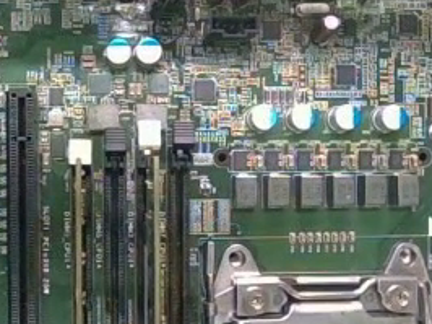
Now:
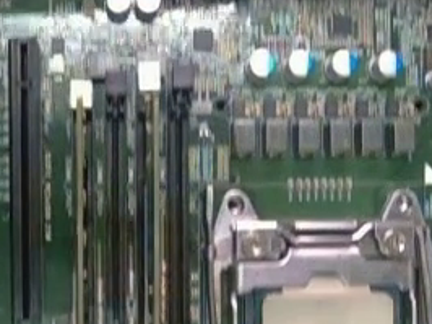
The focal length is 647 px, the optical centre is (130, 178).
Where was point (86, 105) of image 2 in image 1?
[85, 162]
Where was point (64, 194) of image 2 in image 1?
[62, 248]
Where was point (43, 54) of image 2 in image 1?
[41, 106]
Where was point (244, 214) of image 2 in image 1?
[245, 267]
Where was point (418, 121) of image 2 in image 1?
[422, 173]
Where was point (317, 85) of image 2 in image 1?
[320, 137]
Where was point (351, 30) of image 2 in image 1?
[354, 80]
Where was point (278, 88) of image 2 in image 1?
[280, 140]
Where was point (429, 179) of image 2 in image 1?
out of view
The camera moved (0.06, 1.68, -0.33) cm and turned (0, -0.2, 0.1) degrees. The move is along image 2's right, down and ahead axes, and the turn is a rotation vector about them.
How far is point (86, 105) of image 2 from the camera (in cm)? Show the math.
In image 1: (85, 162)
Lens distortion: small
Without the rotation = (85, 162) rotated by (0, 0.2, -0.1) degrees = (87, 162)
Parallax in y = 162 - 105 = 57 px
Pixels from centre = 162 - 178 = -16 px
Depth = (focal length * move down - pixels from centre * move ahead) / parallax = (647 * 1.68 - (-16) * (-0.33)) / 57 = (1086.96 - 5.28) / 57 = 1081.68 / 57 = 19.0 cm
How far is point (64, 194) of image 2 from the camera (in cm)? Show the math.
In image 1: (62, 248)
Lens distortion: small
Without the rotation = (62, 248) rotated by (0, 0.2, -0.1) degrees = (64, 248)
Parallax in y = 248 - 194 = 54 px
Pixels from centre = 248 - 178 = 70 px
Depth = (focal length * move down - pixels from centre * move ahead) / parallax = (647 * 1.68 - 70 * (-0.33)) / 54 = (1086.96 - (-23.1)) / 54 = 1110.06 / 54 = 20.6 cm
